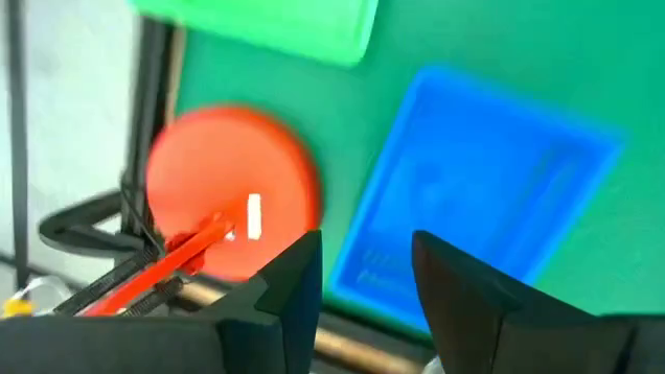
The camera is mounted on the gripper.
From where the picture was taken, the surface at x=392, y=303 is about 9.7 in away.
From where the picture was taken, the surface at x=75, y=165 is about 14.2 in away.
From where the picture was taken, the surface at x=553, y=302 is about 2.4 in away.
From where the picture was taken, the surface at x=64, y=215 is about 12.1 in away.
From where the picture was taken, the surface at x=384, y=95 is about 10.0 in away.
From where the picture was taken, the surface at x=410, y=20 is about 9.4 in away.
